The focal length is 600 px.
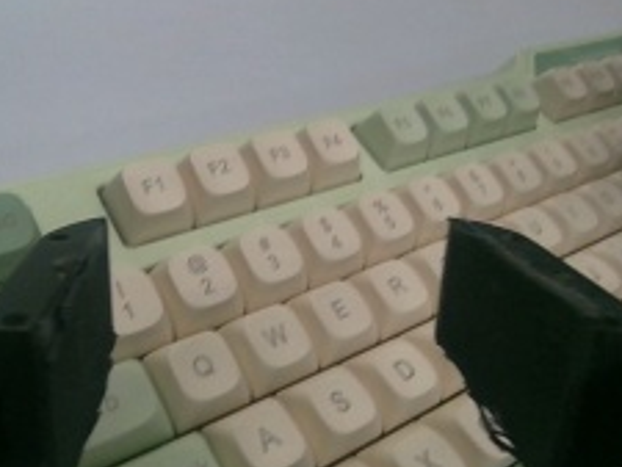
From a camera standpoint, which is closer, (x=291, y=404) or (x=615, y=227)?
(x=291, y=404)

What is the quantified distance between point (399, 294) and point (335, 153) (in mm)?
45

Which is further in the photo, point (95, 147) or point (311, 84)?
point (311, 84)

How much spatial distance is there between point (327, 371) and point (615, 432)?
6.9 cm

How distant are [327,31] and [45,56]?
136mm

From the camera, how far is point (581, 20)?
0.392m

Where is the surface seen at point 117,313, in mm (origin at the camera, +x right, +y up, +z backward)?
(-40, -17, -120)

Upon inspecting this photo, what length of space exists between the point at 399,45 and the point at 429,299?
186 millimetres

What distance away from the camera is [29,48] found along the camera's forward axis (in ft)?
0.727

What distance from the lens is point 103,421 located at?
0.107 m

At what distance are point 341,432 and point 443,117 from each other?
0.114 meters

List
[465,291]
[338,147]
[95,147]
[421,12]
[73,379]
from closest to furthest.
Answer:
[73,379] < [465,291] < [338,147] < [95,147] < [421,12]

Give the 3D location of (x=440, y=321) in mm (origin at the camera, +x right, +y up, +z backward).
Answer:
(21, -15, -105)

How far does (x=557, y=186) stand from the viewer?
20.6 centimetres

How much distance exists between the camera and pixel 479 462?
131 millimetres

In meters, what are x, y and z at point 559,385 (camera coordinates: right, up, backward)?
(0.029, -0.018, -0.076)

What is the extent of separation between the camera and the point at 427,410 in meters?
0.140

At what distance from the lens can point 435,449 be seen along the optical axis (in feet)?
0.421

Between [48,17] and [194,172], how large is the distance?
5.60 inches

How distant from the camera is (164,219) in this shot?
14.1cm

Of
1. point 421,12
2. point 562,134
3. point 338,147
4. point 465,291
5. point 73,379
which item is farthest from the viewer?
point 421,12

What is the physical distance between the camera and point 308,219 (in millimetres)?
154

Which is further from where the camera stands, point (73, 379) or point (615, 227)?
point (615, 227)
